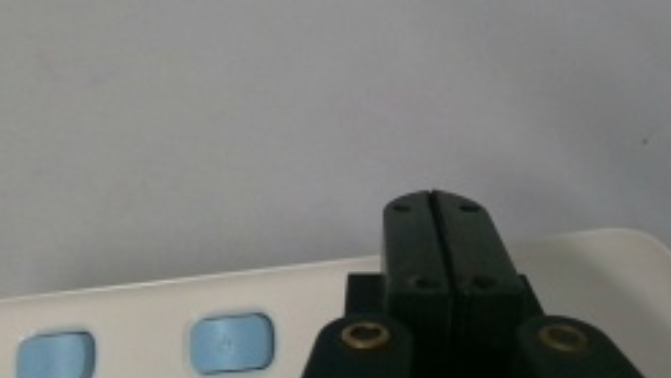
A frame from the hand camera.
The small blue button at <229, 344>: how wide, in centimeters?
1.1 cm.

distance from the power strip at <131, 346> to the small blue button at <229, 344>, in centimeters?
2.3 cm.

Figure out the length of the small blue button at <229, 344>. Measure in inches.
0.7 in.

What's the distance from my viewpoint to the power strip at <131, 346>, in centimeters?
12.8 cm.

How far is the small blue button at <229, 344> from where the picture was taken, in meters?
0.124 m.

